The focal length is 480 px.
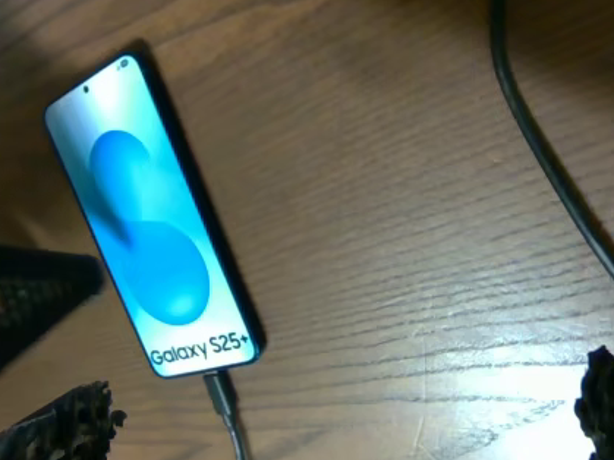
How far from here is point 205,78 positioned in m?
0.214

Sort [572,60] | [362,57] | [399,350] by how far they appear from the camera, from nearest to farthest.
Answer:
[572,60], [362,57], [399,350]

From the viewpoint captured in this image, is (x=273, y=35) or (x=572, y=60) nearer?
(x=572, y=60)

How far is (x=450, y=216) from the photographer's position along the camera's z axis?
0.605 ft

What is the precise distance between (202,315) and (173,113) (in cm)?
9.9

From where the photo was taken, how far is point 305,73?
0.195 metres

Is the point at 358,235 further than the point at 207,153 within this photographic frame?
No

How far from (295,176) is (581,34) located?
11.7cm

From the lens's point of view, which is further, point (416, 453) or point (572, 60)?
point (416, 453)

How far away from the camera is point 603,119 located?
156mm

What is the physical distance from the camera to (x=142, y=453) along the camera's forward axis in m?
0.295

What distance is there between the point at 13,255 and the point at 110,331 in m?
0.090

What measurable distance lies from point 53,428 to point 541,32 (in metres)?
0.175

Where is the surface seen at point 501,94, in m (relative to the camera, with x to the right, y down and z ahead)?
(0.069, -0.048, 0.167)

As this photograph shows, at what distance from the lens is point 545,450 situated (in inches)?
7.49

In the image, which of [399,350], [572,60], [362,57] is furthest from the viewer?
[399,350]

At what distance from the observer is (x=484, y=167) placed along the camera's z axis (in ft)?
0.574

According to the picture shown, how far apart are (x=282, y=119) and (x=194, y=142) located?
0.047 m

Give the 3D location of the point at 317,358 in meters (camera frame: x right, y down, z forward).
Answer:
(0.005, 0.061, 0.225)

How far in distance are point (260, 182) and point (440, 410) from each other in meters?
0.129

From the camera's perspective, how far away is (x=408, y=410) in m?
0.212

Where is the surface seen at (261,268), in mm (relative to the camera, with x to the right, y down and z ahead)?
(-21, 18, 226)

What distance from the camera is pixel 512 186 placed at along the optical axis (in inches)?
6.79
